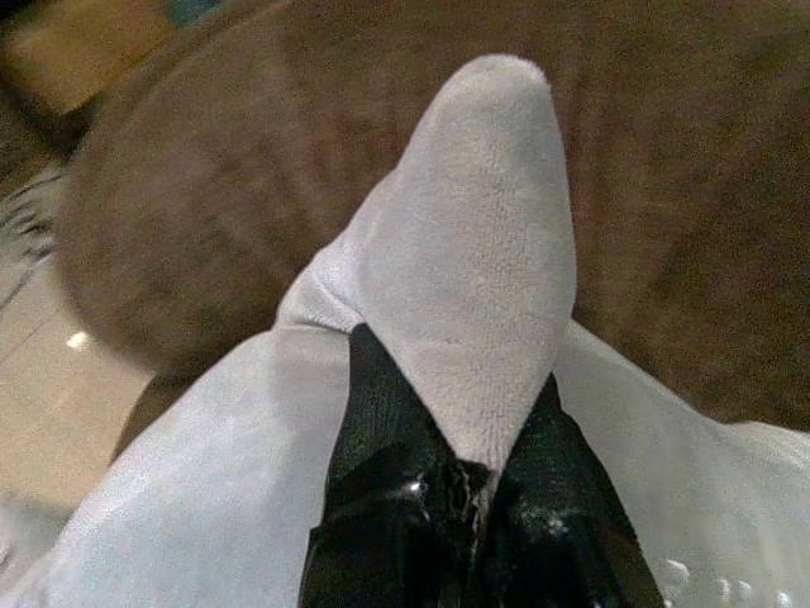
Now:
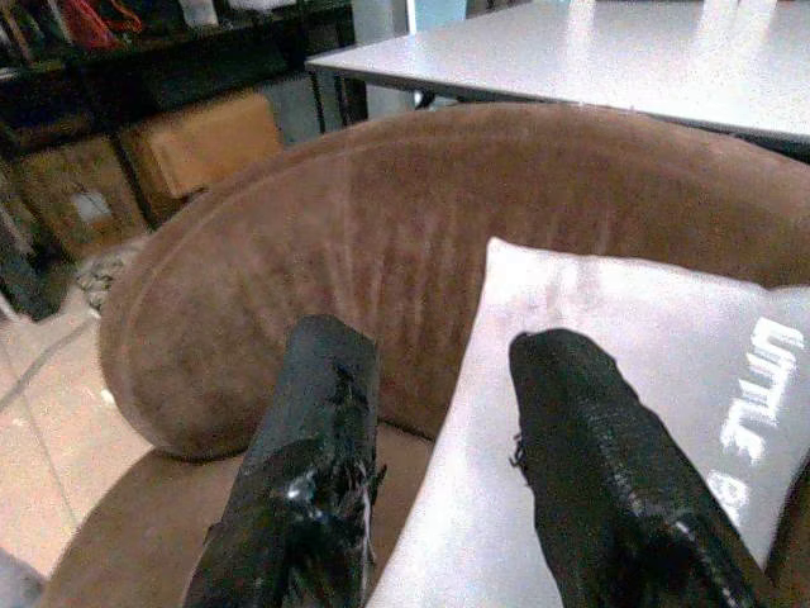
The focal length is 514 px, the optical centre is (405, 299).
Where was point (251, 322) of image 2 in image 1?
[215, 229]
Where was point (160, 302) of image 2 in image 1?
[111, 230]
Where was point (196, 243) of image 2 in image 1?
[129, 157]
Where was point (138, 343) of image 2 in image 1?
[104, 279]
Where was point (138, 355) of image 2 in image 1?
[108, 290]
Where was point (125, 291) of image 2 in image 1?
[69, 228]
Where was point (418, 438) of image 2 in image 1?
hidden
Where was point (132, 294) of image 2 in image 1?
[77, 229]
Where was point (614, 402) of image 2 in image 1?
on the gripper
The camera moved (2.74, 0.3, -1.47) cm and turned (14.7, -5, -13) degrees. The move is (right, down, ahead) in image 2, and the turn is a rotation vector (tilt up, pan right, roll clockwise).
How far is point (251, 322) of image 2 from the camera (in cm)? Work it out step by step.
In image 1: (215, 229)
Lens distortion: small
Without the rotation = (215, 229) rotated by (-14.7, 5, 13) degrees = (271, 326)
Disparity in x = 271 − 251 = 20 px
Pixels from centre = 271 − 405 = -134 px
Depth = (focal length × move right − pixels from centre × move ahead) ÷ disparity = (514 × 2.74 − (-134) × (-1.47)) ÷ 20 = (1408.36 − 196.98) ÷ 20 = 1211.38 ÷ 20 = 60.6 cm
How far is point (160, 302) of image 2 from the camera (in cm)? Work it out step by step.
In image 1: (111, 230)
Lens distortion: small
Without the rotation = (111, 230) rotated by (-14.7, 5, 13) degrees = (179, 306)
Disparity in x = 179 − 160 = 19 px
Pixels from centre = 179 − 405 = -226 px
Depth = (focal length × move right − pixels from centre × move ahead) ÷ disparity = (514 × 2.74 − (-226) × (-1.47)) ÷ 19 = (1408.36 − 332.22) ÷ 19 = 1076.14 ÷ 19 = 56.6 cm
